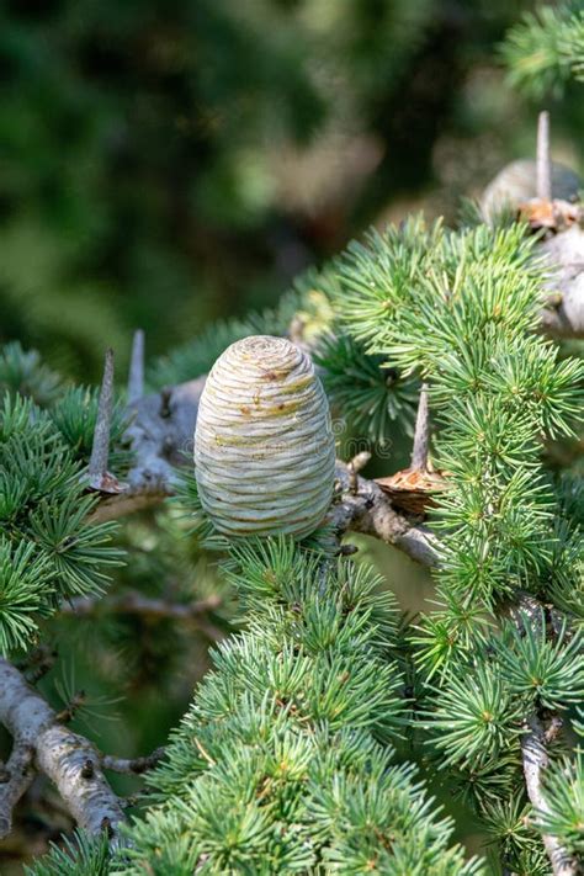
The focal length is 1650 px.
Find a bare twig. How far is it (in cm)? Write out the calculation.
Position in the image: (102, 426)
Edge pixels: (95, 488), (111, 350)
Size in pixels = √((111 − 95)² + (488 − 350)²) = 139 px
Real size ≈ 5.9 cm
Depth = focal length × real size / size in pixels = 1650 × 5.9 / 139 = 70.0 cm
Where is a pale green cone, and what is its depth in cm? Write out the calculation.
Position in the image: (264, 441)
Edge pixels: (261, 335), (266, 535)
Size in pixels = √((266 − 261)² + (535 − 335)²) = 200 px
Real size ≈ 8.1 cm
Depth = focal length × real size / size in pixels = 1650 × 8.1 / 200 = 66.8 cm
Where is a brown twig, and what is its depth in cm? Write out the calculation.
Position in the image: (543, 158)
Edge pixels: (543, 111), (545, 200)
Size in pixels = √((545 − 543)² + (200 − 111)²) = 89 px
Real size ≈ 4.5 cm
Depth = focal length × real size / size in pixels = 1650 × 4.5 / 89 = 83.4 cm
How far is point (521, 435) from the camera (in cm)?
67.7
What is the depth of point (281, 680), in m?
0.628
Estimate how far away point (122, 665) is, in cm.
97.7
